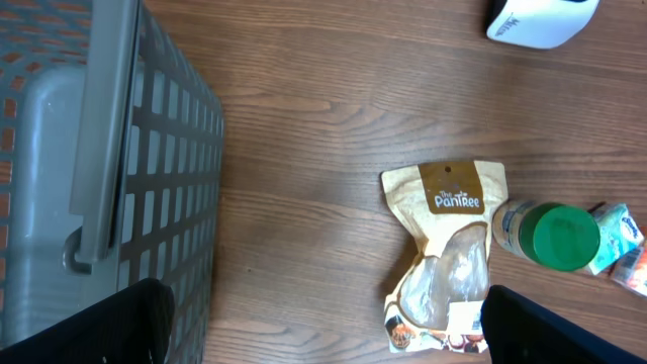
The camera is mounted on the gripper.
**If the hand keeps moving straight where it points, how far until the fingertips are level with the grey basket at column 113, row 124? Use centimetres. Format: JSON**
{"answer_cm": 5.8}

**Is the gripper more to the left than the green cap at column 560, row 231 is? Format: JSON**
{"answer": true}

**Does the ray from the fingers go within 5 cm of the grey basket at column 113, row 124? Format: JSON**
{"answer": false}

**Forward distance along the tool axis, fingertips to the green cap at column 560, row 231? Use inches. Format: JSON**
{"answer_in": 7.8}

